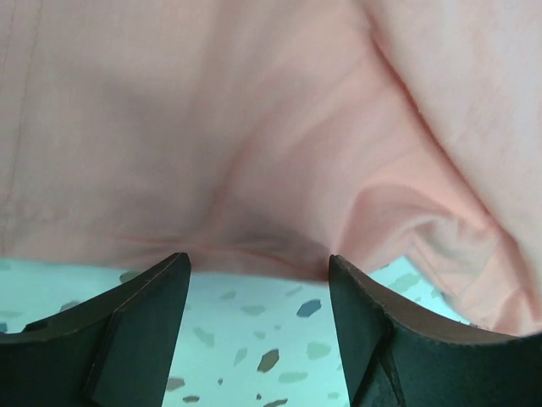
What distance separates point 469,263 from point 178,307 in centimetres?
17.3

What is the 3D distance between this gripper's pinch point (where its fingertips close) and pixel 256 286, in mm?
36

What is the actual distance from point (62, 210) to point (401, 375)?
13.5 cm

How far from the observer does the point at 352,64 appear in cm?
14.1

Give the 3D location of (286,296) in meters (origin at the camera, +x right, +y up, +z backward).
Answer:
(0.006, -0.051, -0.189)

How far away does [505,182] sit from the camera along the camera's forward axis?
0.175 m

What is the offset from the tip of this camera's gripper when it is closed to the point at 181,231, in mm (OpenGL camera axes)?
(-36, 13, -4)

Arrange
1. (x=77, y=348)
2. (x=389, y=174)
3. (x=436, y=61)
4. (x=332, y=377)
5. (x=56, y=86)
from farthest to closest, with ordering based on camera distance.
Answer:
(x=332, y=377)
(x=389, y=174)
(x=436, y=61)
(x=56, y=86)
(x=77, y=348)

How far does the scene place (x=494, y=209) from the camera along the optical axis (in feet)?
0.607

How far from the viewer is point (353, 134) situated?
6.06 inches

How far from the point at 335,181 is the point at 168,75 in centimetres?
8.7

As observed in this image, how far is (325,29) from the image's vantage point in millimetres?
132

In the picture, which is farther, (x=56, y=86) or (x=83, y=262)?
(x=83, y=262)

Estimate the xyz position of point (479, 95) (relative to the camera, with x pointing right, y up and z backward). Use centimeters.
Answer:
(9.6, 5.2, -15.4)

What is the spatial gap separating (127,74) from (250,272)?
10.3 cm

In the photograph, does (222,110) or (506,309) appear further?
(506,309)

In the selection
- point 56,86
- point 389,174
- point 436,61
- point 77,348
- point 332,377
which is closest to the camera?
point 77,348

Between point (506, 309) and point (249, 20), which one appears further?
point (506, 309)

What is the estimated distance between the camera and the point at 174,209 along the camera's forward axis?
0.481 ft

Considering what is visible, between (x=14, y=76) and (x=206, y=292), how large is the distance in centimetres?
12.0

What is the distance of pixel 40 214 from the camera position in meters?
0.132

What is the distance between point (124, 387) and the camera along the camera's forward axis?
8.3 cm

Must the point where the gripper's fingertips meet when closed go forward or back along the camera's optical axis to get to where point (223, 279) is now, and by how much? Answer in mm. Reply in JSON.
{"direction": "forward", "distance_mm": 23}

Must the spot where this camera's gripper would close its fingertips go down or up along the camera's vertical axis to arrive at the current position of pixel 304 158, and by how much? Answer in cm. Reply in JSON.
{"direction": "up", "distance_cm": 4.6}

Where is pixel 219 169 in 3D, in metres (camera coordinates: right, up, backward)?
(-0.025, 0.016, -0.146)

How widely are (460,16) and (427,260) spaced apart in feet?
0.421

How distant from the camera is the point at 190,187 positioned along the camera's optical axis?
5.72 inches
